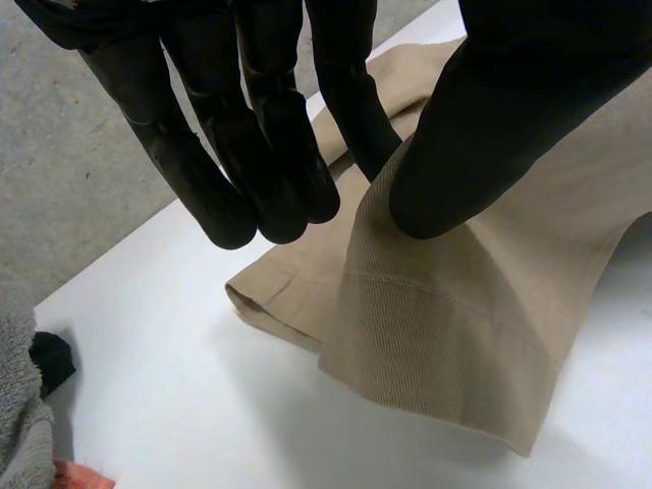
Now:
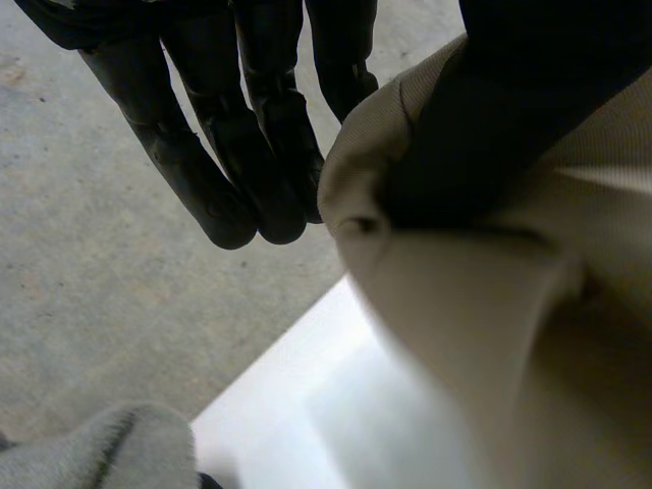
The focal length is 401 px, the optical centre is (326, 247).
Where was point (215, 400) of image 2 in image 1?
[58, 289]
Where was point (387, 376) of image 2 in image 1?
[187, 259]
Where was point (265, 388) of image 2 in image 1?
[101, 275]
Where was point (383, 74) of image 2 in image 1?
hidden
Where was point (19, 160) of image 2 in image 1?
out of view
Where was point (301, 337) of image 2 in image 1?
[137, 239]
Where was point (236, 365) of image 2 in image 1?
[79, 261]
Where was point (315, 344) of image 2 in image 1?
[146, 243]
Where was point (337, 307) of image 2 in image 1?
[170, 217]
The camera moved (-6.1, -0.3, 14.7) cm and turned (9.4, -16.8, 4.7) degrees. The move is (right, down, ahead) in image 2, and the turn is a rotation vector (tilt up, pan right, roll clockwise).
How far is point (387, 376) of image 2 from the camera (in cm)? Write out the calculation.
In image 1: (187, 259)
Lens distortion: small
Corrected for the turn = (187, 259) rotated by (-9.4, 16.8, -4.7) degrees = (312, 330)
Parallax in x = 312 - 387 = -75 px
Pixels from centre = 312 - 326 = -14 px
Depth = (focal length · move right - pixels from centre · move ahead) / parallax = (401 · (-6.1) - (-14) · 14.7) / (-75) = (-2446.1 - (-205.8)) / (-75) = -2240.3 / (-75) = 29.9 cm
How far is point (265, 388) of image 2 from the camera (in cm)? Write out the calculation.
In image 1: (101, 275)
Lens distortion: small
Corrected for the turn = (101, 275) rotated by (-9.4, 16.8, -4.7) degrees = (239, 349)
Parallax in y = 349 - 388 = -39 px
Pixels from centre = 349 - 247 = 102 px
Depth = (focal length · move down - pixels from centre · move ahead) / parallax = (401 · (-0.3) - 102 · 14.7) / (-39) = (-120.3 - 1499.4) / (-39) = -1619.7 / (-39) = 41.5 cm
